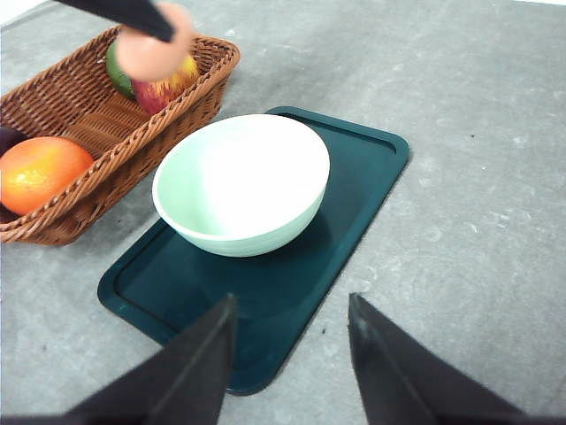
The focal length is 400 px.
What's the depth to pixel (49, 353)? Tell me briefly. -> Looks like 11.6 in.
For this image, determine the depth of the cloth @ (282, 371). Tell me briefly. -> I can't tell, because I don't see any cloth.
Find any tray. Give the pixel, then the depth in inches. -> (354, 177), 14.3 in
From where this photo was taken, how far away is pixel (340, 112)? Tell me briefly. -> Approximately 17.0 in.
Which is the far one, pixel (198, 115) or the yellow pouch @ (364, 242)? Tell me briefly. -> I don't see a yellow pouch.
